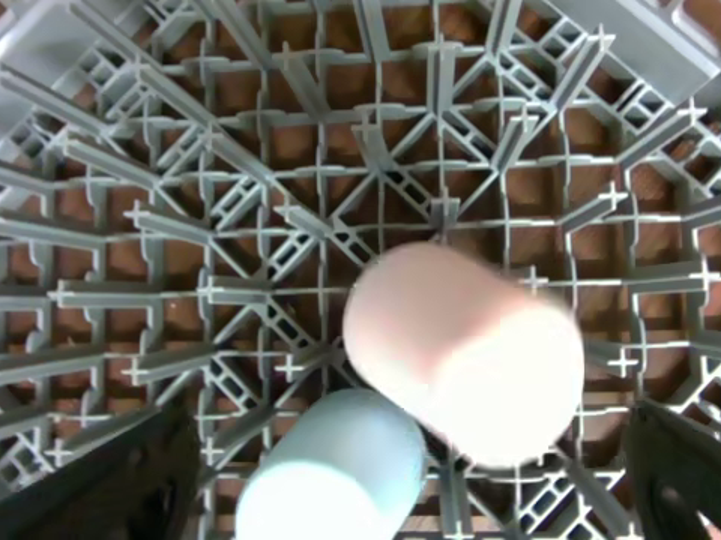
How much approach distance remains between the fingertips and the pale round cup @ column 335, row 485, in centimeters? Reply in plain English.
Ignoring sideways offset, the pale round cup @ column 335, row 485 is ahead of the fingertips along the approach axis by 5.9 cm.

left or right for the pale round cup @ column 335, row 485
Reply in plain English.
The pale round cup @ column 335, row 485 is positioned to the gripper's left.

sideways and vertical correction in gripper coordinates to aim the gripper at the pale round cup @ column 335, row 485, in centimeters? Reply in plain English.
To line the gripper up with the pale round cup @ column 335, row 485 in its own frame, it should move 2.4 cm left and 7.7 cm down.

